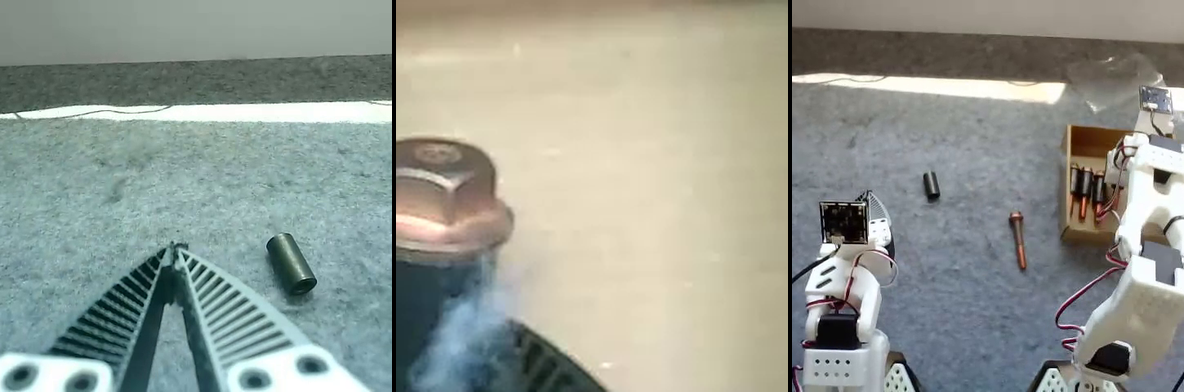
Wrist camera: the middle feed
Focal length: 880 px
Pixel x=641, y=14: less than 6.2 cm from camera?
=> No.
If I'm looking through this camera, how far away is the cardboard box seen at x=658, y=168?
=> 14.7 cm.
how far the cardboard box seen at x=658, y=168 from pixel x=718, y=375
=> 3.6 cm.
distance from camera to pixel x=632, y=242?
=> 14.8 cm.
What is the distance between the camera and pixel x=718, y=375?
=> 15.3 cm.
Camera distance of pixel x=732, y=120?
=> 14.8 cm.
